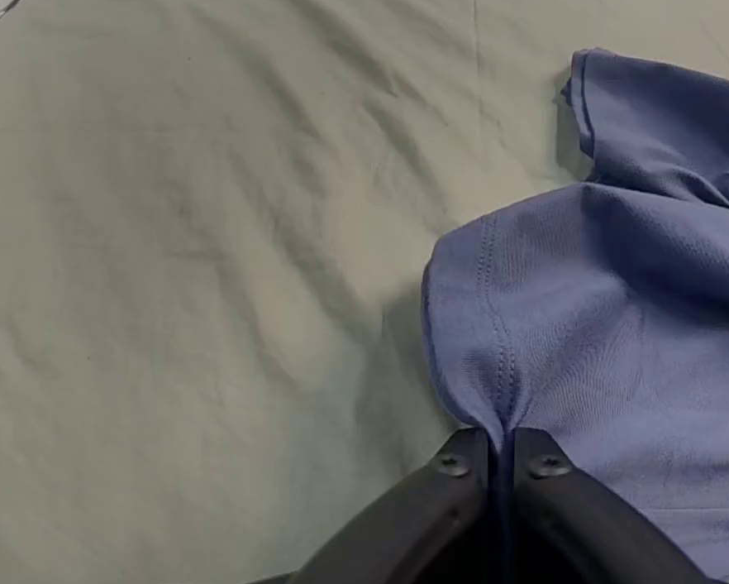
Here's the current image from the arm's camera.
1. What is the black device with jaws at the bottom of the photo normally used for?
Grasping and holding objects
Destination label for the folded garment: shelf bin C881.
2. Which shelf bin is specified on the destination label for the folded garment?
Shelf bin C881
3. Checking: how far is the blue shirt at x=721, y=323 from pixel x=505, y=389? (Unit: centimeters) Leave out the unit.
10.1
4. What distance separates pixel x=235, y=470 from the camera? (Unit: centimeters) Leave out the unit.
16.9
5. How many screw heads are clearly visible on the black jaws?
There are two screw heads clearly visible on the black jaws.
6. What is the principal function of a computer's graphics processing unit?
A graphics processing unit rapidly performs the parallel calculations needed to render images and video.
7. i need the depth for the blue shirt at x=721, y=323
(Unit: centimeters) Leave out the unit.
15.0
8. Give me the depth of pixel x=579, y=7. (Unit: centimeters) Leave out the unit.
30.1
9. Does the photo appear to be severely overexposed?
No
